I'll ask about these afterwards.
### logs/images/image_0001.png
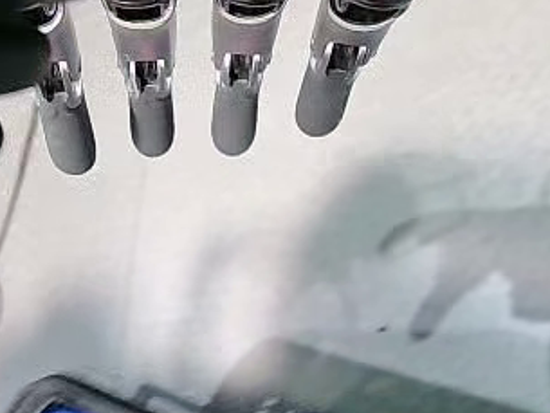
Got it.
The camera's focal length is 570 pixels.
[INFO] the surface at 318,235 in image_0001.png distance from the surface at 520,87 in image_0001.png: 22.0 centimetres
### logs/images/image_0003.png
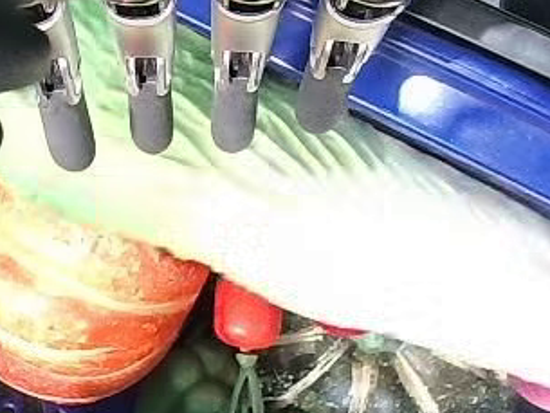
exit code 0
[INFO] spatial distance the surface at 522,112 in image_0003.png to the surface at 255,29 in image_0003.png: 11.6 centimetres
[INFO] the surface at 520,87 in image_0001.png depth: 57.9 centimetres
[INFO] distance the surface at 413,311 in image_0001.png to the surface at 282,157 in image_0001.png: 21.5 centimetres
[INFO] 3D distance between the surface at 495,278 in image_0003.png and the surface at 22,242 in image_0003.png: 19.7 centimetres
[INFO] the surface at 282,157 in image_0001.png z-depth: 64.9 centimetres
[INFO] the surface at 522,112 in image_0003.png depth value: 20.9 centimetres
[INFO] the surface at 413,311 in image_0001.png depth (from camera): 55.9 centimetres
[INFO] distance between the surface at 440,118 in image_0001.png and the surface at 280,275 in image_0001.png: 21.5 centimetres
